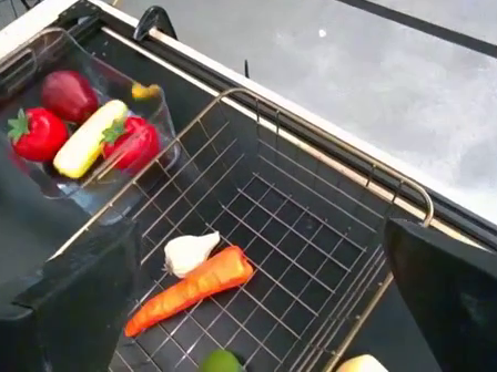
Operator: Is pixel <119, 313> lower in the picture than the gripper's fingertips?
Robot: Yes.
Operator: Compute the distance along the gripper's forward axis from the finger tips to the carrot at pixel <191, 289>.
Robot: 20.0 cm forward.
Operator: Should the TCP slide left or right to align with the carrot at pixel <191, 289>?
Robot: Left, I think.
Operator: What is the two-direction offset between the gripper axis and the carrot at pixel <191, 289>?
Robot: It's 5.5 cm left and 18.0 cm down in the gripper's frame.
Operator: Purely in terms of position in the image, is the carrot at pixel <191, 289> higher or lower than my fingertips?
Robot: In the image, the carrot at pixel <191, 289> appears lower than the fingertips.
